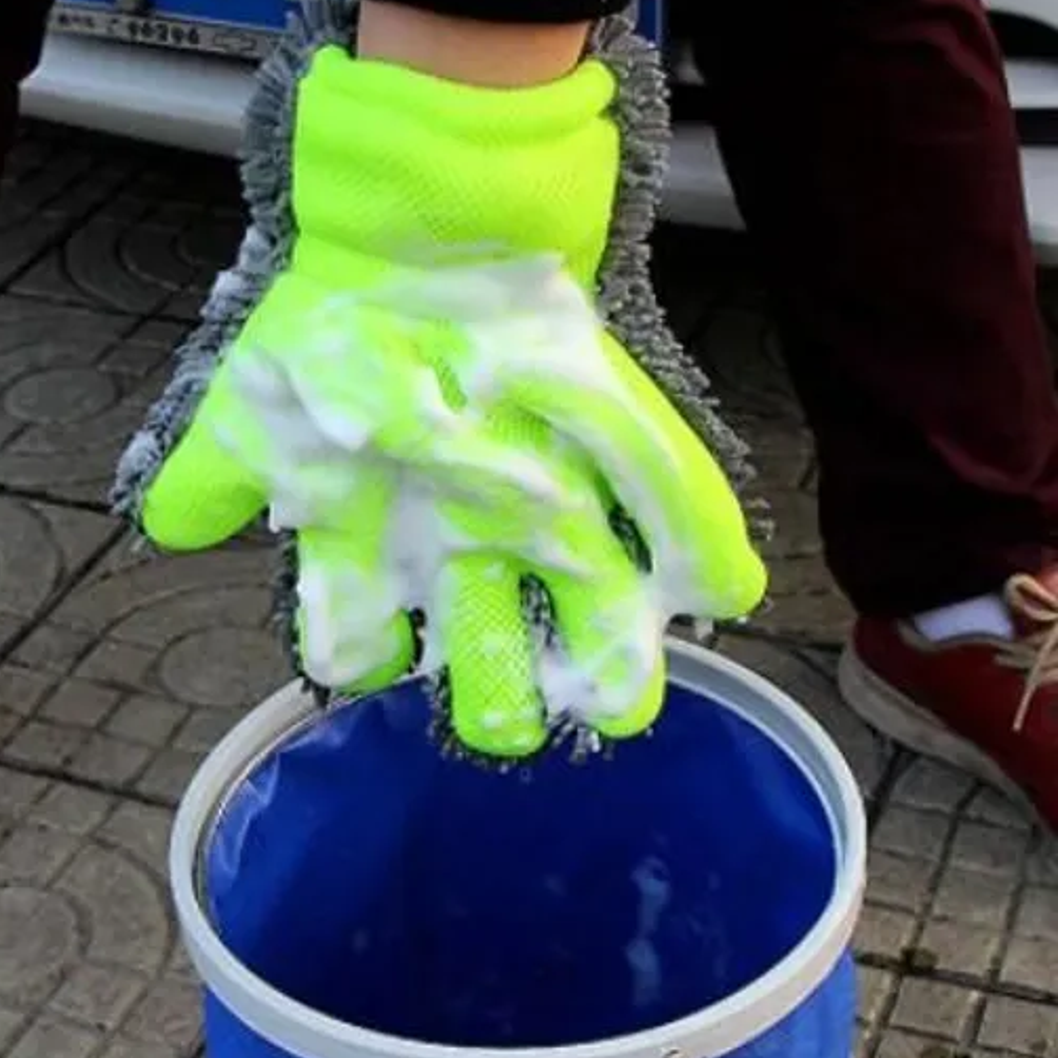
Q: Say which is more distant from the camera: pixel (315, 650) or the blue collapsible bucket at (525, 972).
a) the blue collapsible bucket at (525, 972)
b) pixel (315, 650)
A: a) the blue collapsible bucket at (525, 972)
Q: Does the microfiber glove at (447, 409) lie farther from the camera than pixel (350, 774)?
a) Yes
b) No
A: b) No
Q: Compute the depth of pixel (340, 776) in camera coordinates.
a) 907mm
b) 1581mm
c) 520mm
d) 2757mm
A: b) 1581mm
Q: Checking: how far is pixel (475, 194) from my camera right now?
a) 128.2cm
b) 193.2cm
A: a) 128.2cm
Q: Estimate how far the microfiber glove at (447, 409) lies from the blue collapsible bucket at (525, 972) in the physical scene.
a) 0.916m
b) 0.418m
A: b) 0.418m
